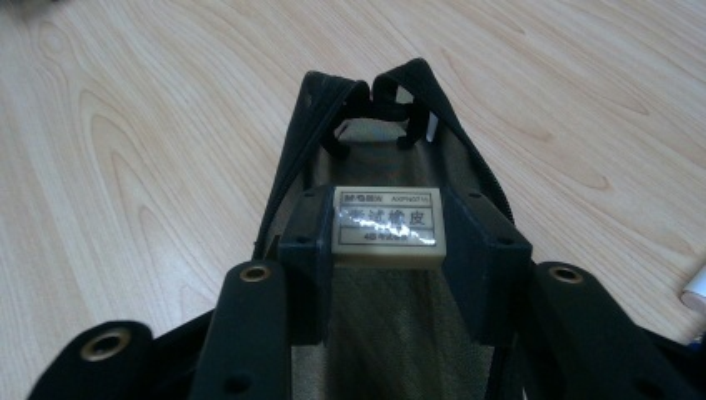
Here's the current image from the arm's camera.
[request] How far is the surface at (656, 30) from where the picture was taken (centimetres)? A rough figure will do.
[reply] 26
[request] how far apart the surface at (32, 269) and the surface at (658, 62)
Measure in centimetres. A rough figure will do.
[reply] 41
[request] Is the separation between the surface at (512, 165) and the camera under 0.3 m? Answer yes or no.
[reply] Yes
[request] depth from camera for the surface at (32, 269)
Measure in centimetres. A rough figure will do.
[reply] 20
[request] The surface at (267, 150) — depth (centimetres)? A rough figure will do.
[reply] 23
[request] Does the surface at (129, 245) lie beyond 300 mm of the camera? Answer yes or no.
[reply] No
